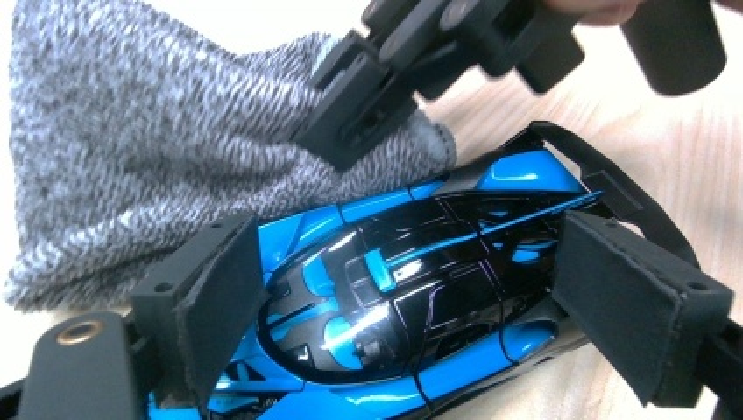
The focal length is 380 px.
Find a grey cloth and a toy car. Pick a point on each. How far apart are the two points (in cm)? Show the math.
Grey cloth: at (156, 118), depth ≈ 10.7 cm
Toy car: at (410, 315), depth ≈ 9.1 cm
Difference across the image ≈ 8.7 cm
Depth difference = 10.7 - 9.1 = 1.6 cm
Straight-line distance = sqrt(difference across the image^2 + depth difference^2) = sqrt(8.7^2 + 1.6^2) = 8.8 cm
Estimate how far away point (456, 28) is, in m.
0.085
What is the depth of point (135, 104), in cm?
10.7
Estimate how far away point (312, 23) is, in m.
0.229
